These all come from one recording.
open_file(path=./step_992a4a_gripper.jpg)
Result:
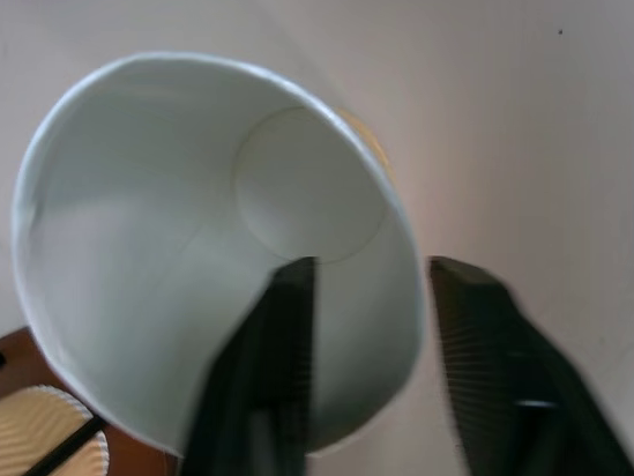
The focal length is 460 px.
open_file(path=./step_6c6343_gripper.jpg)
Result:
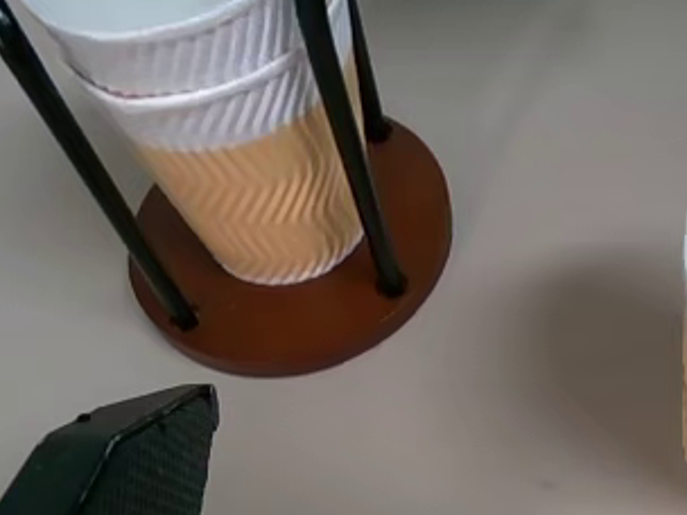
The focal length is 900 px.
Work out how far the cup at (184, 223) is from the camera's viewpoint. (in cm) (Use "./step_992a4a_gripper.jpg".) 14
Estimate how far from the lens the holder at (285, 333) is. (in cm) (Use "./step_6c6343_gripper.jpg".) 27
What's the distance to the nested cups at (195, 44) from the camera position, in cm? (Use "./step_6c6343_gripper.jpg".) 19
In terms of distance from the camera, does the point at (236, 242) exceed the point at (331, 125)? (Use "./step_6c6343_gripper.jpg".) yes
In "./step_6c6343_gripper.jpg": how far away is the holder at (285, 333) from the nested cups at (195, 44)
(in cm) 10
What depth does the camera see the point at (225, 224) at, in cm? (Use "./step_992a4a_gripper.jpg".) 16
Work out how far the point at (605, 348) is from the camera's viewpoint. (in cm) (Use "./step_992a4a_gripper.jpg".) 14
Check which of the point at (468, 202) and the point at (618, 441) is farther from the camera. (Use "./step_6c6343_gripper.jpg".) point at (468, 202)
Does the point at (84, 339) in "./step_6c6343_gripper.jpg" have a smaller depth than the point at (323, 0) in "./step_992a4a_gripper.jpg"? no
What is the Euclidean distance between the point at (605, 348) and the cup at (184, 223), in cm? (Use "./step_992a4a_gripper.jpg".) 14
